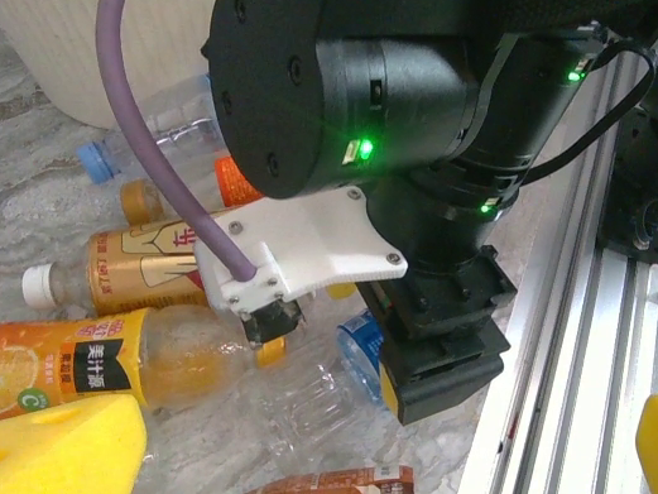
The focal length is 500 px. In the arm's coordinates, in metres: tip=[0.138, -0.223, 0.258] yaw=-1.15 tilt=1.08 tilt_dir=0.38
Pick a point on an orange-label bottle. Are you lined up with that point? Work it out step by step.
Orange-label bottle: pixel (97, 361)
Where the gripper would land if lowered vertically: below the picture
Offset right in the picture ≈ -0.151 m
Offset up in the picture ≈ 0.081 m
Picture right, in the arm's axes = (cos(yaw), sin(yaw)) = (cos(-1.15), sin(-1.15)) = (0.408, -0.913)
Picture up, in the arm's axes = (-sin(yaw), cos(yaw)) = (0.913, 0.408)
Move = offset right · picture right + offset up · picture up = -0.151 · (0.408, -0.913) + 0.081 · (0.913, 0.408) = (0.012, 0.171) m
Goal = tip + move = (0.138, -0.223) + (0.012, 0.171) = (0.150, -0.052) m
Length of the move = √(0.012² + 0.171²) = 0.171 m
Lined up (within 0.02 m)? 0.171 ≥ 0.02, so no
